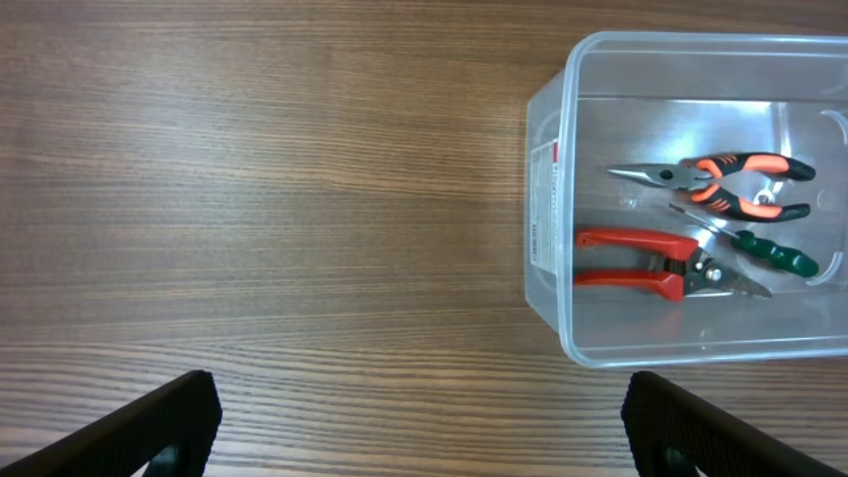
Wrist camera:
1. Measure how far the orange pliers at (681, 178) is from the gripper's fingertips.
My estimate: 321 millimetres.
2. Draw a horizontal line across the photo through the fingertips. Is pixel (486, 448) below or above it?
Pixel (486, 448) appears below the fingertips in the photo.
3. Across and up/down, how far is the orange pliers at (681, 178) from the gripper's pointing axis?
The gripper should go 199 millimetres to the right and 32 millimetres down.
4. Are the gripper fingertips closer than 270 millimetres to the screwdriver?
nope
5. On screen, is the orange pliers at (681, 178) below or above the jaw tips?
The orange pliers at (681, 178) appears above the jaw tips in the image.
